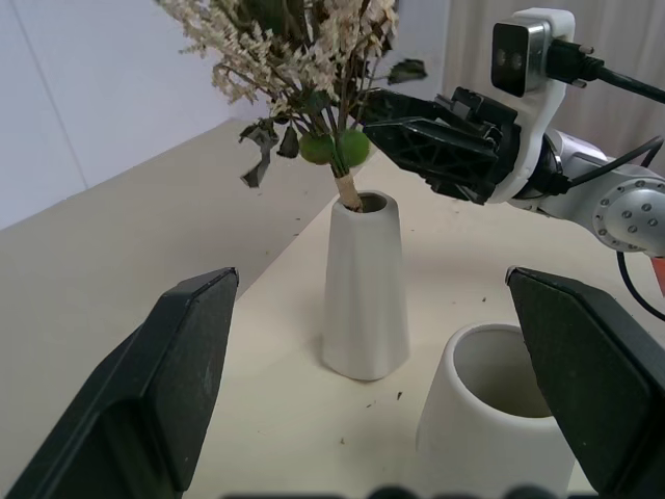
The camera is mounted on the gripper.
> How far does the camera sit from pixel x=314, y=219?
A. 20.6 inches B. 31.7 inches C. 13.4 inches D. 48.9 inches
A. 20.6 inches
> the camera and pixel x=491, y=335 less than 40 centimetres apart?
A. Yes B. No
A. Yes
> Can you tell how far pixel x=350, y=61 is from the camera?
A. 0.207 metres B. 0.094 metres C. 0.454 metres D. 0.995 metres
A. 0.207 metres
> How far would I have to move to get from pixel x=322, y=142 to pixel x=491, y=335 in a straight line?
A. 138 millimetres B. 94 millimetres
A. 138 millimetres
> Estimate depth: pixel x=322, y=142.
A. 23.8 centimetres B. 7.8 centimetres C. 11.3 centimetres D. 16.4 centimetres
A. 23.8 centimetres
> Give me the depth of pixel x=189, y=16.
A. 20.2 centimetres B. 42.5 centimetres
A. 20.2 centimetres
